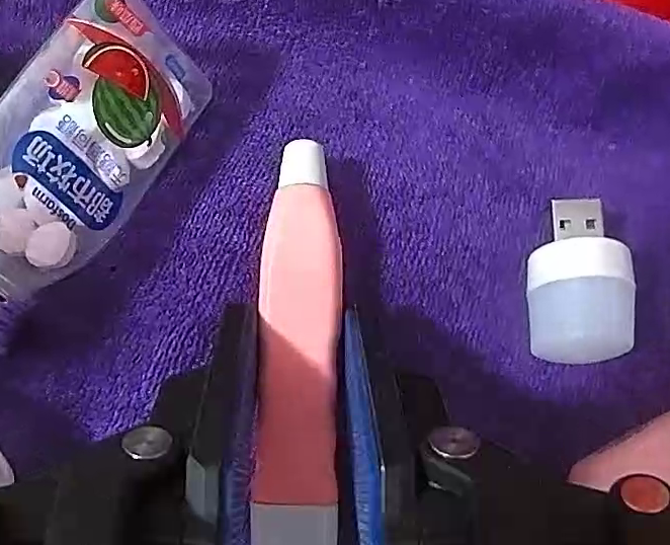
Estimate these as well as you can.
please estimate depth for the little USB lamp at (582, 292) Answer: Approximately 11 centimeters
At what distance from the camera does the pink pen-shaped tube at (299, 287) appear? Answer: Approximately 12 centimeters
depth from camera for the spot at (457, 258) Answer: Approximately 14 centimeters
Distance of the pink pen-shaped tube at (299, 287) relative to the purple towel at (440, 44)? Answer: Approximately 7 centimeters
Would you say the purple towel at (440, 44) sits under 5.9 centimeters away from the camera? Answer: No
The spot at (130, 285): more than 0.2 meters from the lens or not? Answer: No
